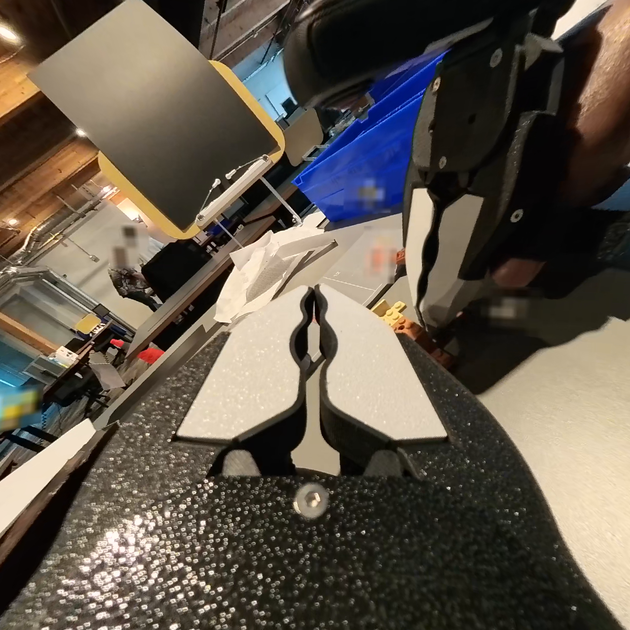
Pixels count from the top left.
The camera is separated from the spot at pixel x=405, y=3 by nine centimetres.
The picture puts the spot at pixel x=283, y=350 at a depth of nine centimetres.
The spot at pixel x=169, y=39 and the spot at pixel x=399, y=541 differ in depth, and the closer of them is the spot at pixel x=399, y=541.
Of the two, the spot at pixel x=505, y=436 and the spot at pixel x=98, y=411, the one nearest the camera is the spot at pixel x=505, y=436.
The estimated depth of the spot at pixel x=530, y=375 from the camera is fourteen centimetres.
